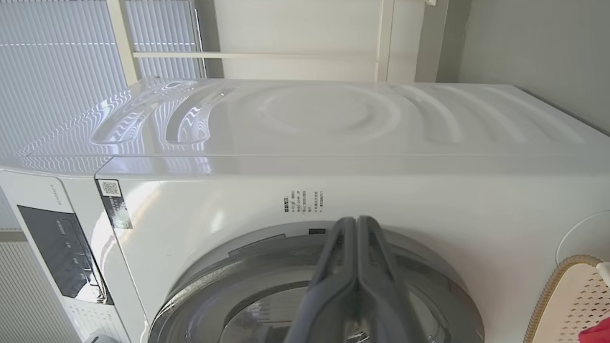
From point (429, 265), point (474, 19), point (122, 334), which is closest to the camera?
point (429, 265)

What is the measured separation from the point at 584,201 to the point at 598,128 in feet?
0.61

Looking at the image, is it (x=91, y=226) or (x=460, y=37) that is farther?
(x=460, y=37)

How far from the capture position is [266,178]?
14.91 inches

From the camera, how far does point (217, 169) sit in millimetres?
384

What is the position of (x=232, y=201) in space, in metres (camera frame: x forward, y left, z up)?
(0.394, 0.078, -0.034)

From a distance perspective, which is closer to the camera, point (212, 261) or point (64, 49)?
point (212, 261)

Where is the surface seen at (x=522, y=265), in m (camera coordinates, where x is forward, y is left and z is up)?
(0.430, -0.286, -0.125)

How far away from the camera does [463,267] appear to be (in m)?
0.43

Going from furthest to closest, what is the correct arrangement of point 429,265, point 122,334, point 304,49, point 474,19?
1. point 304,49
2. point 474,19
3. point 122,334
4. point 429,265

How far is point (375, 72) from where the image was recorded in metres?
1.12

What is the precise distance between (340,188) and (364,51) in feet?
2.79

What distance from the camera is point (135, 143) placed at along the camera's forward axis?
1.433 ft

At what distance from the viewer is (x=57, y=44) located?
1.18 metres

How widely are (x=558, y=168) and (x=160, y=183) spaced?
44.5 cm

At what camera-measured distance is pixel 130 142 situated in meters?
0.44

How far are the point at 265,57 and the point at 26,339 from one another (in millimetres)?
1891

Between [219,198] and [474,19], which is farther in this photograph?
[474,19]

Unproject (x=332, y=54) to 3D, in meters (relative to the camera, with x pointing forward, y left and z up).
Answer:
(1.126, -0.090, 0.378)

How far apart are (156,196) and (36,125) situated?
122.4 cm

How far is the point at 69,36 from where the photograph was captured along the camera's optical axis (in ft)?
3.84

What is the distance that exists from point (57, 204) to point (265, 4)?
0.88 m

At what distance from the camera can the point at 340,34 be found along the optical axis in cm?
109.4
